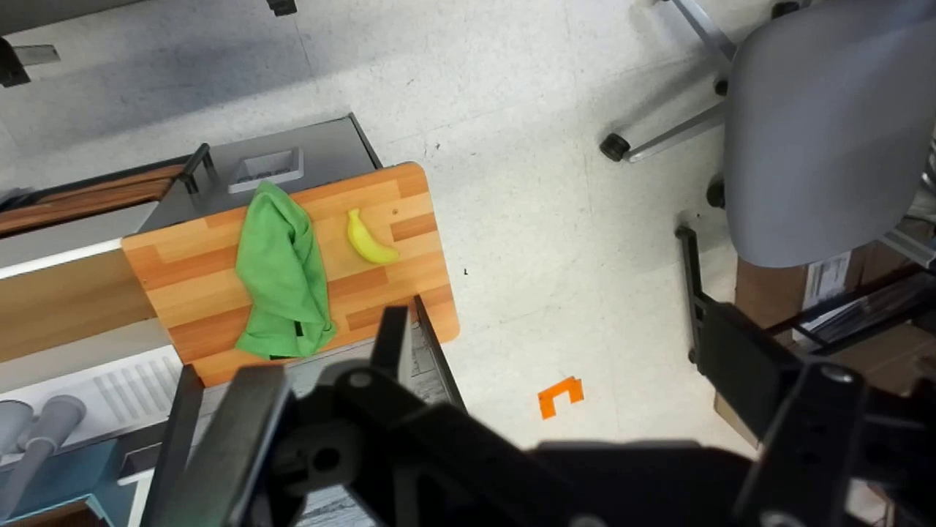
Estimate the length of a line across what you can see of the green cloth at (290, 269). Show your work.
Real span ≈ 10.9 cm
Endpoints: (235, 270), (323, 269)
Apparent span = √((323 - 235)² + (270 - 269)²) = 88 px
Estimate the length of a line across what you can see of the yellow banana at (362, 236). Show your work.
Real span ≈ 7.7 cm
Endpoints: (349, 221), (387, 263)
Apparent span = √((387 - 349)² + (263 - 221)²) = 57 px
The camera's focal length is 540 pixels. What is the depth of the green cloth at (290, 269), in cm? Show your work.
Depth = focal length · real span / apparent span = 540 · 10.9 / 88 = 66.9 cm
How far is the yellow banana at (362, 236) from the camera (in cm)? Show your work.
Depth = focal length · real span / apparent span = 540 · 7.7 / 57 = 72.9 cm
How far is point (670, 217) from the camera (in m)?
1.521
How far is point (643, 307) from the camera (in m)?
1.632
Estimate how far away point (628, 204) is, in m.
1.469
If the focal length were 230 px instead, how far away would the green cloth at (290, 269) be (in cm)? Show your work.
Depth = focal length · real span / apparent span = 230 · 10.9 / 88 = 28.5 cm
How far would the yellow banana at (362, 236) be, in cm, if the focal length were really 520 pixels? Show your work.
Depth = focal length · real span / apparent span = 520 · 7.7 / 57 = 70.2 cm
